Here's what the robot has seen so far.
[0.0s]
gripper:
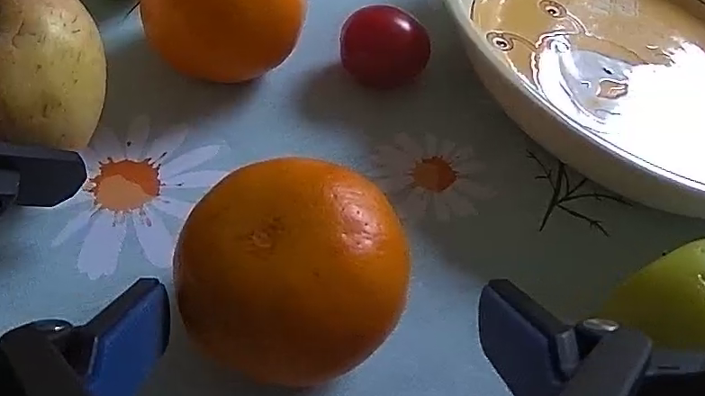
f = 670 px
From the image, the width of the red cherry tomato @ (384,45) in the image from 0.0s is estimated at 3 centimeters.
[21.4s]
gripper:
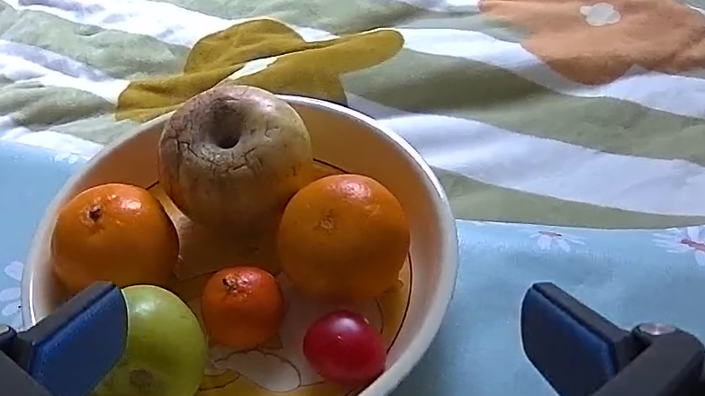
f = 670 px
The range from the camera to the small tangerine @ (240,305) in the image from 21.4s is 27 centimeters.
